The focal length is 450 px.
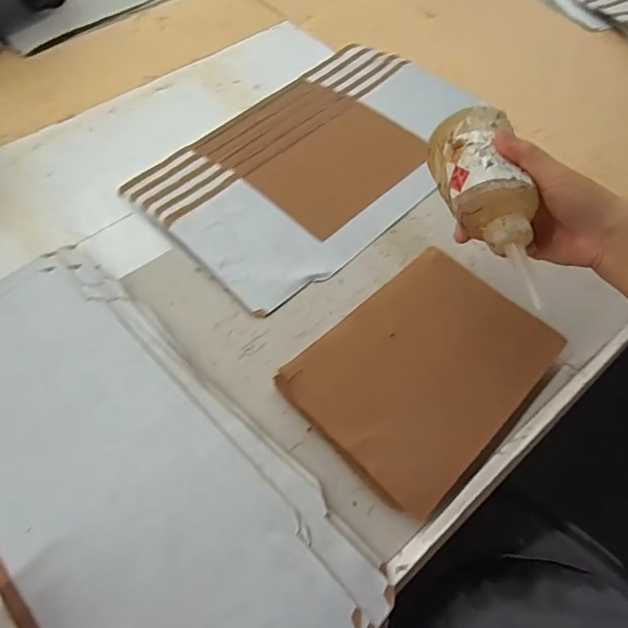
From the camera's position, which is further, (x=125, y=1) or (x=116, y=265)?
(x=125, y=1)

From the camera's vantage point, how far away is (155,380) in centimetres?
39.5

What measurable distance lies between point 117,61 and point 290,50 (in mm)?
254

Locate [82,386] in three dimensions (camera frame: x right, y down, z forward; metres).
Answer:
(-0.203, 0.064, 0.391)

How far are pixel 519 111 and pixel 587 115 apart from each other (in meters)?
0.081

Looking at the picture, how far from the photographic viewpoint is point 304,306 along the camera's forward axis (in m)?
0.451

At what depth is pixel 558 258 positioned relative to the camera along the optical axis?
361 millimetres

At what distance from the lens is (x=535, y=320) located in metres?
0.412

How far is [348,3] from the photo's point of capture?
28.12 inches

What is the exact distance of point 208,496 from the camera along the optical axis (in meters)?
0.346

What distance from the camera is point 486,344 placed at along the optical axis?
16.12 inches

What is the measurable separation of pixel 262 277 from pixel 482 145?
0.773 feet

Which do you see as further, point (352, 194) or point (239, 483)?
point (352, 194)

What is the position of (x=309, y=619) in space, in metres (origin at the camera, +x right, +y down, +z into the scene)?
(-0.003, 0.205, 0.307)

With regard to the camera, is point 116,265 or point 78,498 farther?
point 116,265

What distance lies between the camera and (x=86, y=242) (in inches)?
18.93

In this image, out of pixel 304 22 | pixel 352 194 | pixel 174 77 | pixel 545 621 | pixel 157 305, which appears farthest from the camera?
pixel 304 22

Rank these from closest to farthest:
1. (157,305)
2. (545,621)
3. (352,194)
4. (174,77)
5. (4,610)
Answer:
1. (545,621)
2. (4,610)
3. (157,305)
4. (352,194)
5. (174,77)

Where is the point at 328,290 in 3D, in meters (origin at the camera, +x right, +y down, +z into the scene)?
(0.015, -0.024, 0.460)

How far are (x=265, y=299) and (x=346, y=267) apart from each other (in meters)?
0.092

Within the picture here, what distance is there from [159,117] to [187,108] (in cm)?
3.9

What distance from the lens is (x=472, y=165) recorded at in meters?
0.333

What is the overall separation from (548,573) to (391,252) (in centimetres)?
32.6
